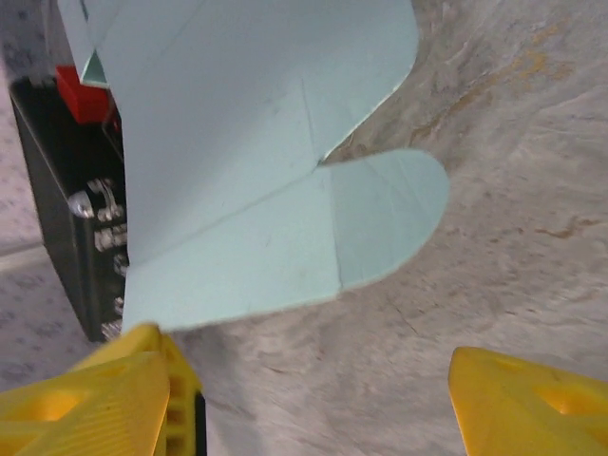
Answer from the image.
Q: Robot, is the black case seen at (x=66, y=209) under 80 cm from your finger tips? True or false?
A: True
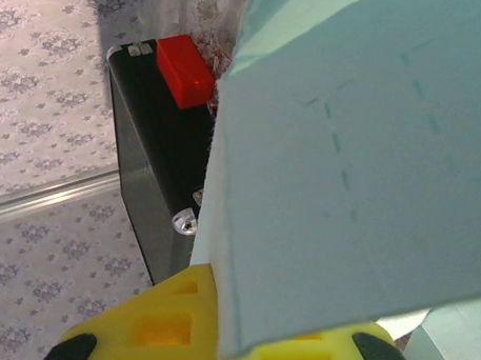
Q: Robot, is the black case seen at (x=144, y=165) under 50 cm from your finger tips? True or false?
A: True
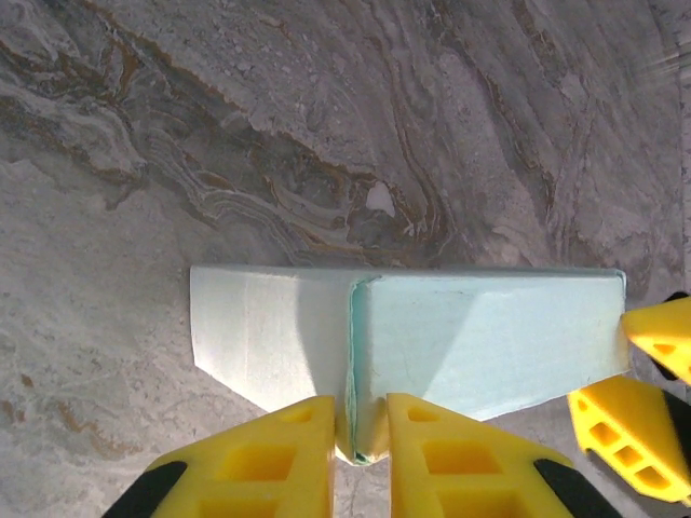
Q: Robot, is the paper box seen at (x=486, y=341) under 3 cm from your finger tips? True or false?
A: False
